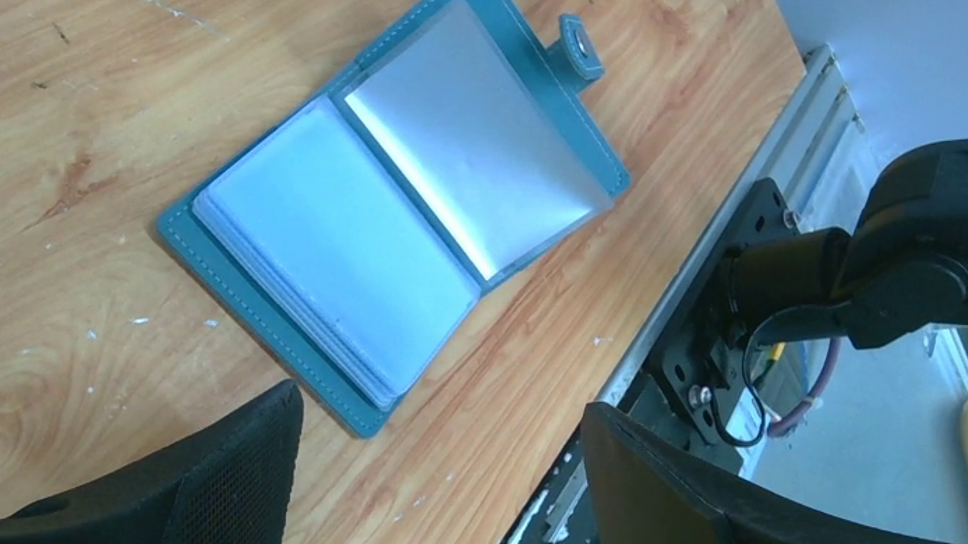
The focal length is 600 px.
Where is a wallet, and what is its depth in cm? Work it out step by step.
Pixel: (440, 166)
Endpoints: (326, 85), (509, 275)
Span in pixels = √((509 - 326)² + (275 - 85)²) = 264 px
Real span ≈ 10.0 cm
Distance = focal length · real span / span in pixels = 600 · 10.0 / 264 = 22.7 cm
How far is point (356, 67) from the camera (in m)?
0.219
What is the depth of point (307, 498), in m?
0.209
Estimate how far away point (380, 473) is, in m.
0.227
